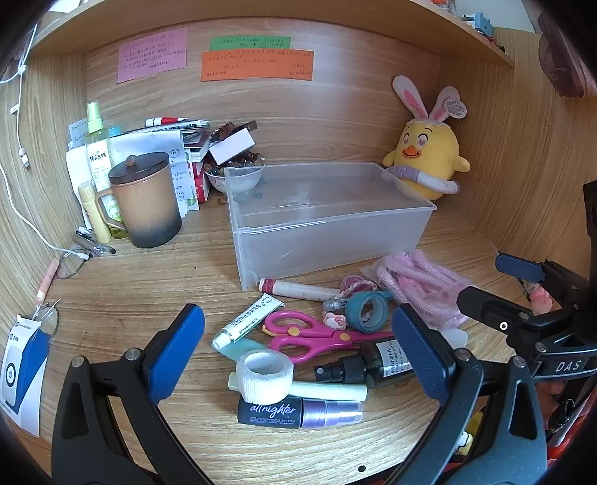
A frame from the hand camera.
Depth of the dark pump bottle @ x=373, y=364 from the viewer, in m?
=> 0.143 m
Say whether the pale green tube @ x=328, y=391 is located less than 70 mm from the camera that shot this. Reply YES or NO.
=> NO
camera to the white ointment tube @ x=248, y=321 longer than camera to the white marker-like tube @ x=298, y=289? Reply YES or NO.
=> NO
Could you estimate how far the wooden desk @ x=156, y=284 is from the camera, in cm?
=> 23.0 cm
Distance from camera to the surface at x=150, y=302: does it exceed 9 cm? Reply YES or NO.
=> YES
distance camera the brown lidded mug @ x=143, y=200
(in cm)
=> 23.2 cm
